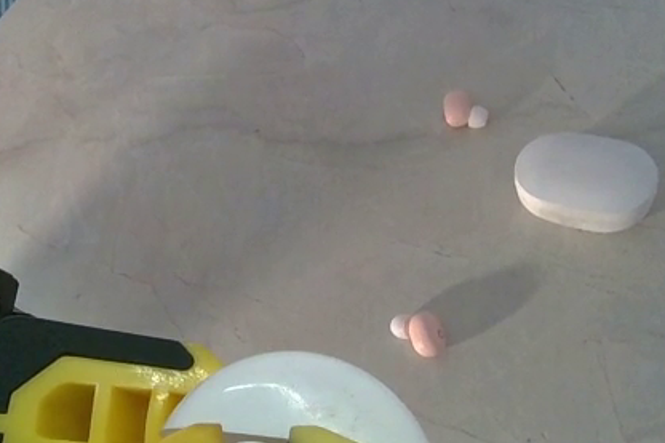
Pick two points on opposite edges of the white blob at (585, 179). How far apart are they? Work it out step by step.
Physical span ≈ 4.3 cm
Opposite edges: (576, 227), (594, 136)
Span in the image = sqrt((594 - 576)^2 + (227 - 136)^2) = 93 px
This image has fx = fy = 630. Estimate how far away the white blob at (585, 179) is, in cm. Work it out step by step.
Depth = focal length * physical span / span in the image = 630 * 4.3 / 93 = 29.1 cm
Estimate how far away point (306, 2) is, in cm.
45.2
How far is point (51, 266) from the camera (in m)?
0.430
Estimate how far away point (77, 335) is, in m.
0.121
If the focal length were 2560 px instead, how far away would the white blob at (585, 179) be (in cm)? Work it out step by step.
Depth = focal length * physical span / span in the image = 2560 * 4.3 / 93 = 118.4 cm
